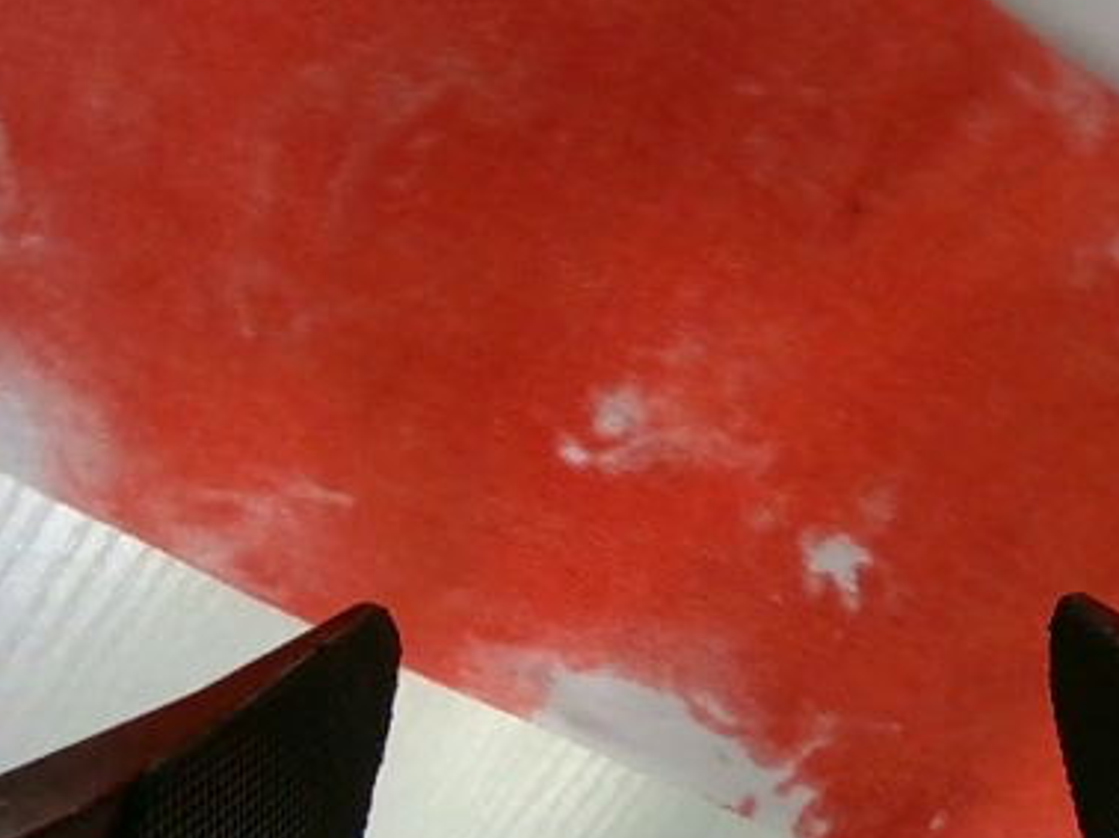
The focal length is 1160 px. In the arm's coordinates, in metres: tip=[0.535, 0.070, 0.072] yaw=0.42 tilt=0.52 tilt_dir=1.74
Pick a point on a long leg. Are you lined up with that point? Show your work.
Long leg: at (738, 327)
Where the gripper would land: (670, 471)
Offset right in the picture ≈ 0.011 m
Offset up in the picture ≈ 0.026 m
Picture right, in the arm's axes = (cos(yaw), sin(yaw)) = (cos(0.42), sin(0.42)) = (0.913, 0.408)
Picture up, in the arm's axes = (-sin(yaw), cos(yaw)) = (-0.408, 0.913)
Move = offset right × picture right + offset up × picture up = 0.011 × (0.913, 0.408) + 0.026 × (-0.408, 0.913) = (-0.001, 0.028) m
Goal = tip + move = (0.535, 0.070) + (-0.001, 0.028) = (0.534, 0.098) m
Length of the move = √((-0.001)² + 0.028²) = 0.028 m
Lined up (within 0.02 m)? 0.028 ≥ 0.02, so no
